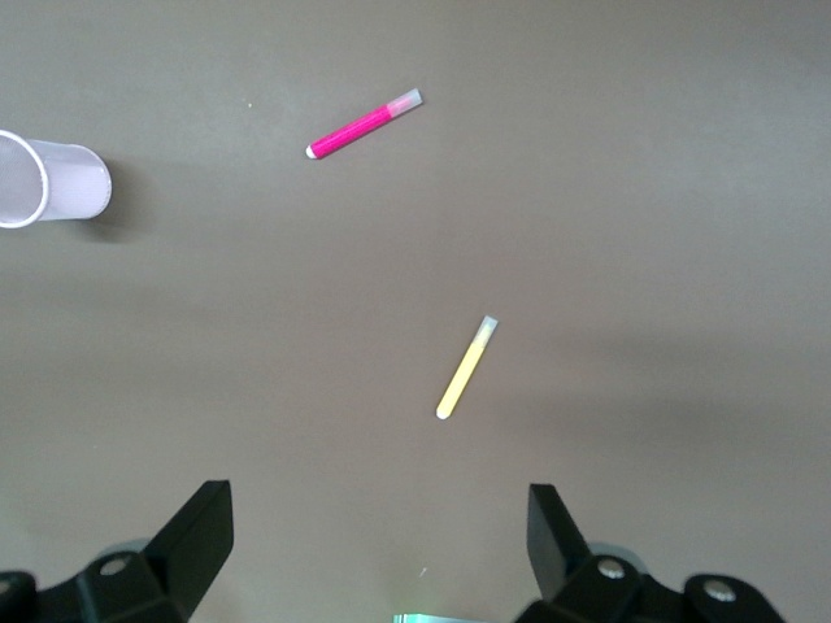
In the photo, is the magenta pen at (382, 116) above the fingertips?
Yes.
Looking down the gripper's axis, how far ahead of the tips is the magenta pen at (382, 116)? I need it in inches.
The forward distance from the fingertips along the tool axis to the magenta pen at (382, 116) is 15.0 in.
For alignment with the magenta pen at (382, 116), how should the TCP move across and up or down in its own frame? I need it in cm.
In gripper coordinates, pointing the fingers straight at the magenta pen at (382, 116) calls for a shift of 2.3 cm left and 22.1 cm up.
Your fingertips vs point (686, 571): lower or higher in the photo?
In the photo, the fingertips appear higher than point (686, 571).
